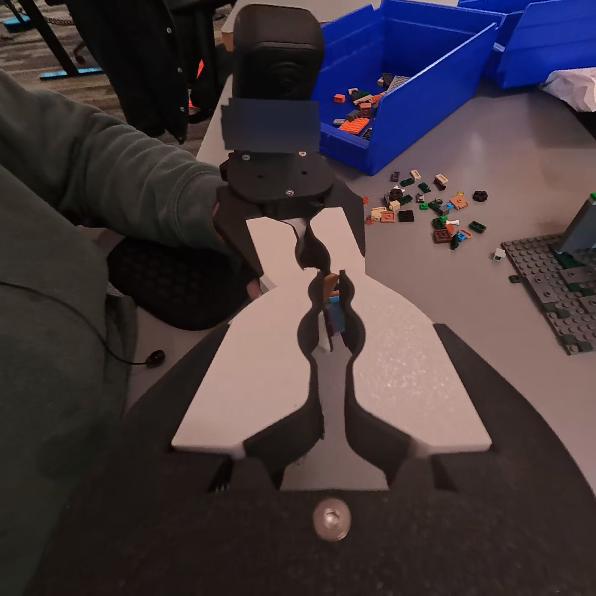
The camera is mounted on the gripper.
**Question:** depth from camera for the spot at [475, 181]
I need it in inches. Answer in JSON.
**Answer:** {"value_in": 14.8}

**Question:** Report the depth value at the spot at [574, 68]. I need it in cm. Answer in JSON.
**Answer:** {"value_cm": 43.6}

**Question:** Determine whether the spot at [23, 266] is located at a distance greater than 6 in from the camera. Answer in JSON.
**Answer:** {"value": true}

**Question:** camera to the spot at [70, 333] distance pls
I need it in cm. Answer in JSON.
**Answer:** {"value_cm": 25.4}

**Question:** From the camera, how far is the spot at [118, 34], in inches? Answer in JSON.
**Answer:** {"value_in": 40.3}

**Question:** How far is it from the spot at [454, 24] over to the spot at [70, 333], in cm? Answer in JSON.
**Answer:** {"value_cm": 62.5}

